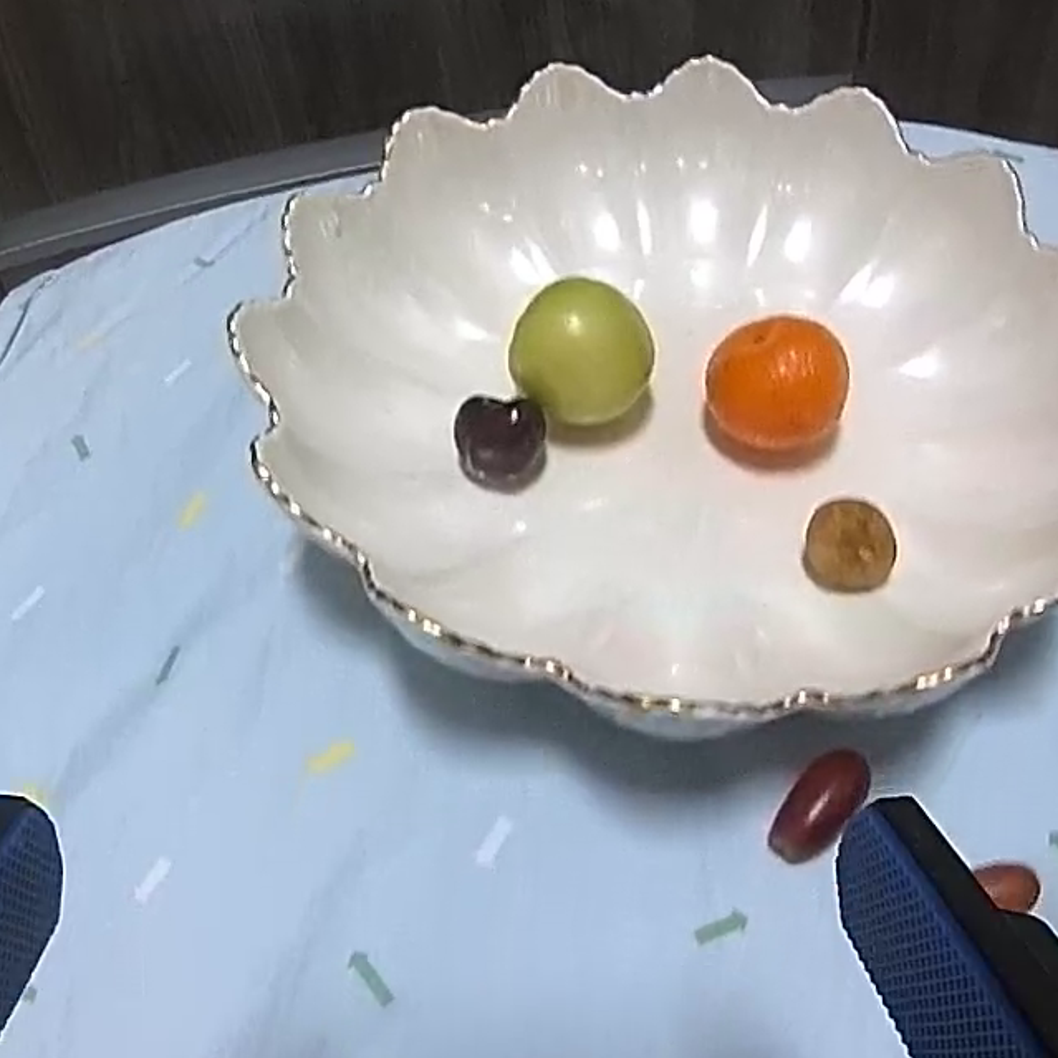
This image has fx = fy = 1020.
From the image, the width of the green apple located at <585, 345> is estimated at forty-six millimetres.
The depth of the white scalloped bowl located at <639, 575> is three hundred nine millimetres.
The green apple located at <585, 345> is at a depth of three hundred sixteen millimetres.
